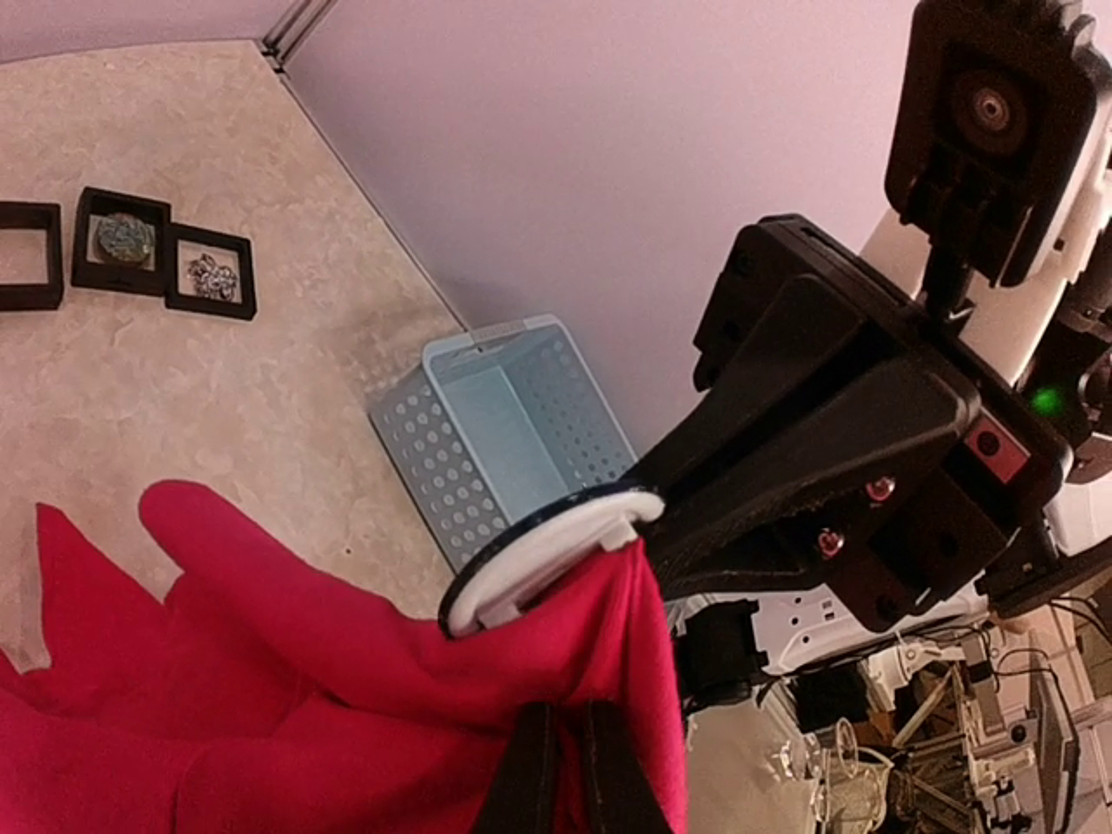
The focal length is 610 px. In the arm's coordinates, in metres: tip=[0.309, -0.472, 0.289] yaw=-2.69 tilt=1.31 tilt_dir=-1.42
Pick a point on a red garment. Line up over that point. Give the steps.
Red garment: at (164, 690)
Spot straight below the gripper: (466, 741)
Offset right in the image ~ -0.009 m
Offset up in the image ~ 0.031 m
Image right, in the arm's axes = (cos(yaw), sin(yaw)) = (cos(-2.69), sin(-2.69)) = (-0.900, -0.436)
Image up, in the arm's axes = (-sin(yaw), cos(yaw)) = (0.436, -0.900)
Move = offset right * image right + offset up * image up = -0.009 * (-0.900, -0.436) + 0.031 * (0.436, -0.900) = (0.022, -0.024) m
Goal = tip + move = (0.309, -0.472) + (0.022, -0.024) = (0.331, -0.496) m
Length of the move = sqrt(0.022**2 + (-0.024)**2) = 0.033 m
Lined up before moving (within 0.02 m)? 0.033 >= 0.02, so no
